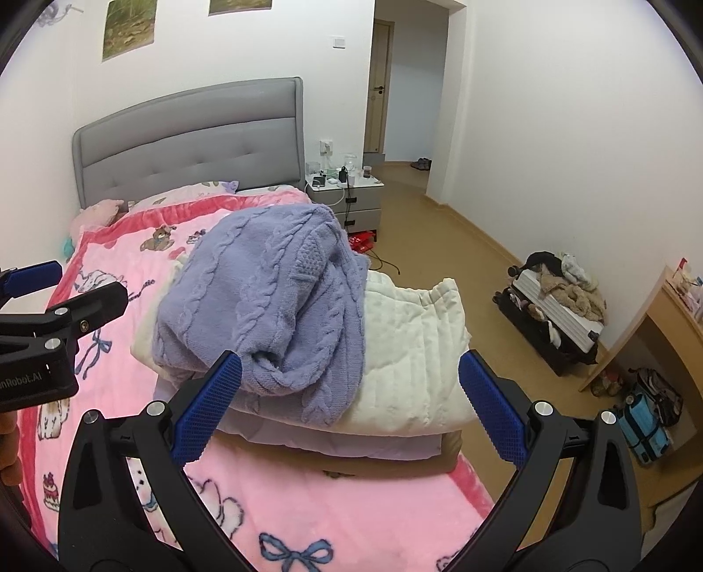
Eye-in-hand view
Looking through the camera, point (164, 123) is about 107.3 cm away.
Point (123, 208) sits 110.5 cm from the camera.
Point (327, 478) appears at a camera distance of 35.6 cm.
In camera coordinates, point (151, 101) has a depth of 98.9 cm.
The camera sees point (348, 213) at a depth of 157.5 cm.
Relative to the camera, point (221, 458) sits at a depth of 35.5 cm.
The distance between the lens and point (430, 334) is 33.2 cm.
